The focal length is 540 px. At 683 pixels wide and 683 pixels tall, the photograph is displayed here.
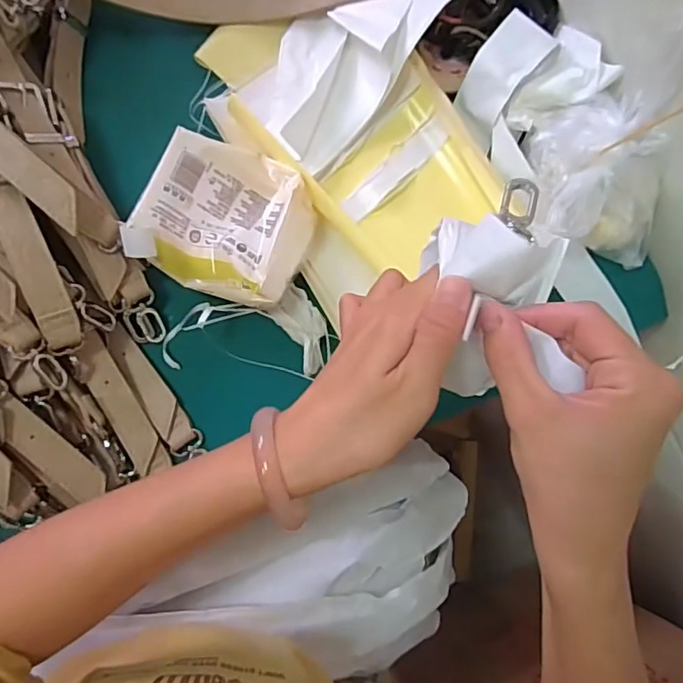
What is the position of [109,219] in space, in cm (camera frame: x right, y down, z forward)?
(-16.5, -8.7, 38.8)

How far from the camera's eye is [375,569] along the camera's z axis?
479mm

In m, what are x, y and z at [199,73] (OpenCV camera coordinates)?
(-0.121, -0.229, 0.465)

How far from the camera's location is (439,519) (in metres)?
0.536

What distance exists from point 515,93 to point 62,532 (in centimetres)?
45.0

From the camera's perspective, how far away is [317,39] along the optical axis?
47.0 centimetres

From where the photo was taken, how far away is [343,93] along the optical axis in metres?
0.469

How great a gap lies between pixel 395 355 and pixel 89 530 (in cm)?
17.6

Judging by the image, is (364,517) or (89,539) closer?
(89,539)

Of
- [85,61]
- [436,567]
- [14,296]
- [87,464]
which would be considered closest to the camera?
[14,296]

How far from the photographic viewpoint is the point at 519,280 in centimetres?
25.4

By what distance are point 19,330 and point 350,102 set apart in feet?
1.032

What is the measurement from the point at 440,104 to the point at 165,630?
1.544 feet

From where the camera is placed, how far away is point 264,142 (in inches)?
17.36

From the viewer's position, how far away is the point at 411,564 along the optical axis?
19.59 inches

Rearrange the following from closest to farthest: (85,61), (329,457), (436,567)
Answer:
(329,457)
(85,61)
(436,567)

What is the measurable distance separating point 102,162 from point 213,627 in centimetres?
38.4

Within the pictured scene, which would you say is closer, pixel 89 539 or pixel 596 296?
pixel 89 539

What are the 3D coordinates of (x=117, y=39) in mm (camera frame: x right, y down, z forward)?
(-190, -256, 463)

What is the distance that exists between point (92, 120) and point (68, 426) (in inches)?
10.06

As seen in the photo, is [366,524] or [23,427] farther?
[366,524]

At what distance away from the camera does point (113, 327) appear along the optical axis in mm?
413

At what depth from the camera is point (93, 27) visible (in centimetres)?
46.0
